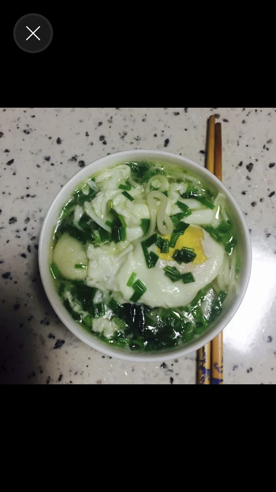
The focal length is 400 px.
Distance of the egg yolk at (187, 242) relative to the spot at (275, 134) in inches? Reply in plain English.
distance from the spot at (275, 134) to the egg yolk at (187, 242) is roughly 6.7 inches

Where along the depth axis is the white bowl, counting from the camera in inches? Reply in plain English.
The estimated depth of the white bowl from the camera is 11.3 inches.

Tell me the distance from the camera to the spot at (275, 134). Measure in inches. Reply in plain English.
The scene depth at the spot at (275, 134) is 15.3 inches.

